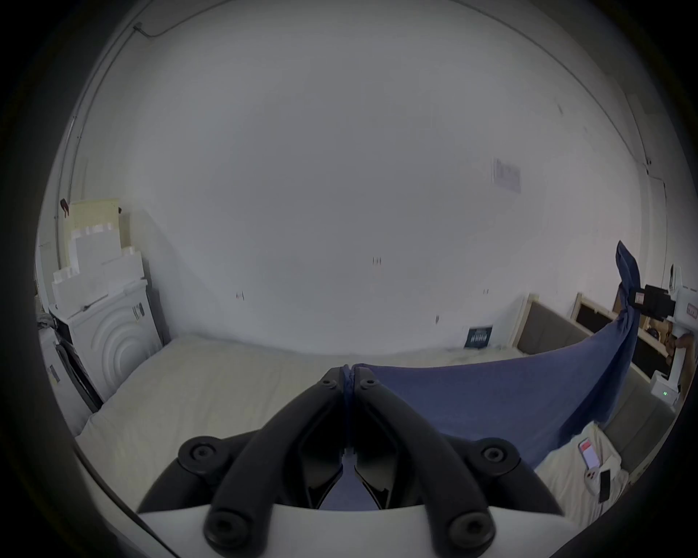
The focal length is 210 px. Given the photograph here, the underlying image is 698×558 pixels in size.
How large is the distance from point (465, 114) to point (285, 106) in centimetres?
84.5

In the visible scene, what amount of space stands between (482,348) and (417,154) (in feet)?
3.512

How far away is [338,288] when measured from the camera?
35.37 inches

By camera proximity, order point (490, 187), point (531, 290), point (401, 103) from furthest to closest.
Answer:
point (531, 290) > point (490, 187) > point (401, 103)

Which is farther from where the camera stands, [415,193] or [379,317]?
[379,317]

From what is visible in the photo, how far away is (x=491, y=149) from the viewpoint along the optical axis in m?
0.720

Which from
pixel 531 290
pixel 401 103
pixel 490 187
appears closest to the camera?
pixel 401 103

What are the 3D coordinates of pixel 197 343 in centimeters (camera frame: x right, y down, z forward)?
(-80.5, 33.8, 86.6)

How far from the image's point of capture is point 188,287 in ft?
2.911

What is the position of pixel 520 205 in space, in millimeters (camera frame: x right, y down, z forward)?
(897, -390, 795)

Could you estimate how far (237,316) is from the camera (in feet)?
3.057

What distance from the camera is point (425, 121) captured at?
0.697 meters

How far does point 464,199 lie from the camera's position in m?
0.796

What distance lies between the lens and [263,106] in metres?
0.660

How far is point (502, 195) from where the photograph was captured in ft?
2.578

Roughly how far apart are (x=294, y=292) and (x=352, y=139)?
2.334ft

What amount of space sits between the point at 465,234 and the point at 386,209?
0.391 metres

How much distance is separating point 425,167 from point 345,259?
0.534 m

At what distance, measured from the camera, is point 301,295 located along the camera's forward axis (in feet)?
2.968

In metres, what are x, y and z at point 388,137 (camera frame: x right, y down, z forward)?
(0.162, -0.597, 0.725)

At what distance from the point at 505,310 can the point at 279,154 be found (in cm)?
139.4

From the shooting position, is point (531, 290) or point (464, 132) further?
point (531, 290)
